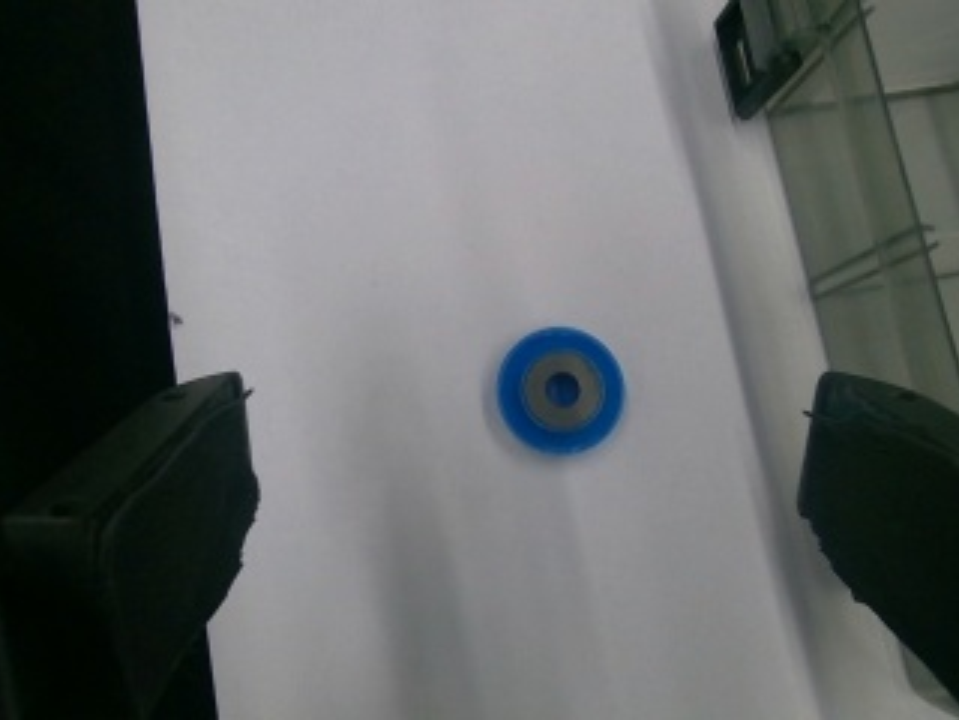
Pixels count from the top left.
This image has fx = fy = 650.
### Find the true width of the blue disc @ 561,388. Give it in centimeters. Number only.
2.8

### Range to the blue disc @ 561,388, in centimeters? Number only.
14.8

